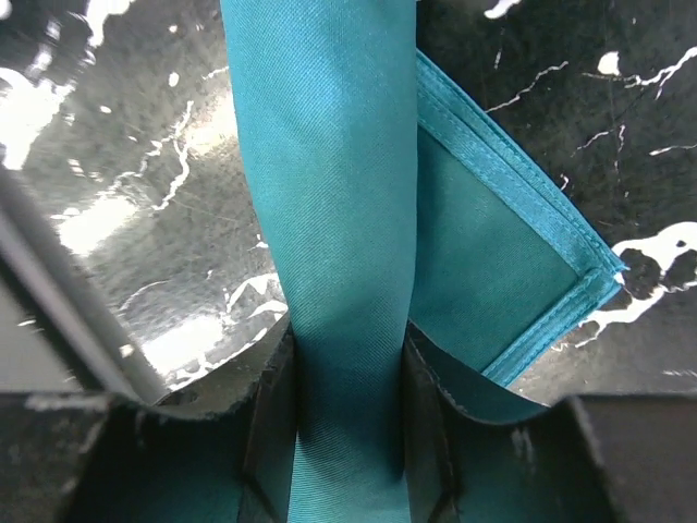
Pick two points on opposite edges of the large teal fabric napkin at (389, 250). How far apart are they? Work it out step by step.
Actual size ≈ 9.2 cm
Opposite edges: (277, 266), (586, 224)
Size in the image = √((586 − 277)² + (266 − 224)²) = 312 px
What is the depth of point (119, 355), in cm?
18.6
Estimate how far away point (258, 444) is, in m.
0.071
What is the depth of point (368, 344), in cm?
11.0
